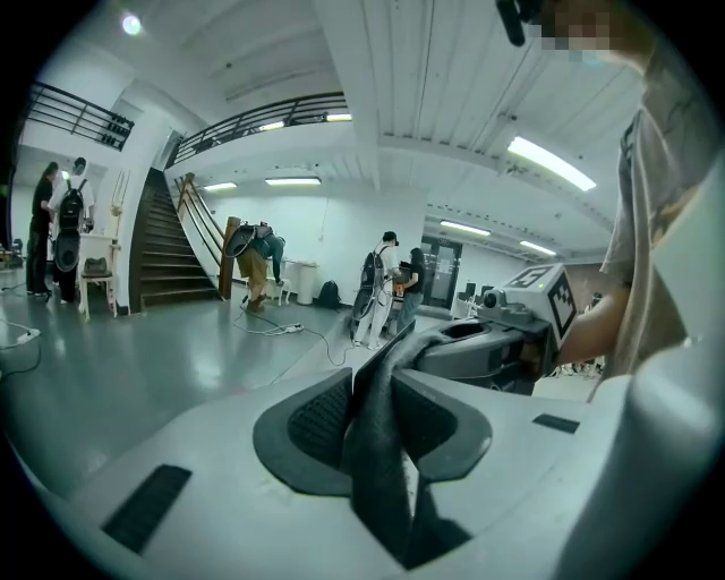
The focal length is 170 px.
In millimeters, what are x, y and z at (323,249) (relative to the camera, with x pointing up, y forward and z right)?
(756, 3229, -799)

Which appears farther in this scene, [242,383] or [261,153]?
[261,153]

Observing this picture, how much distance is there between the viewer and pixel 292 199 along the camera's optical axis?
324.7 centimetres

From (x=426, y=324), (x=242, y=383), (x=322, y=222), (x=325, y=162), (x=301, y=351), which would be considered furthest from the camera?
(x=426, y=324)

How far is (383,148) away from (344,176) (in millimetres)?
1365

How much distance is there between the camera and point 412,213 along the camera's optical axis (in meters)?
3.014

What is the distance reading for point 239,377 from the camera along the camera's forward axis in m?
0.840

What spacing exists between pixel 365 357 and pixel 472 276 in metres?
5.008

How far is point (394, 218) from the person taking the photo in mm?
3050

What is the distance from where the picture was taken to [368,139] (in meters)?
1.639

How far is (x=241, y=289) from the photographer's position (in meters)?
2.996

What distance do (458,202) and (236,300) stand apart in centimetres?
445.2

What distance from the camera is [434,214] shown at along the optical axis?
12.056 ft

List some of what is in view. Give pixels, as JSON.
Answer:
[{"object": "staircase", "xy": [169, 255]}]

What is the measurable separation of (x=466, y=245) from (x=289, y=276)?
542.3cm

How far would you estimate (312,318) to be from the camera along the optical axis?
2.269 meters

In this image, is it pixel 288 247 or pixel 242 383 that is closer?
pixel 242 383

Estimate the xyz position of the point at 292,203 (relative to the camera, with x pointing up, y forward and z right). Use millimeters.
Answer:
(1811, 3252, -1519)
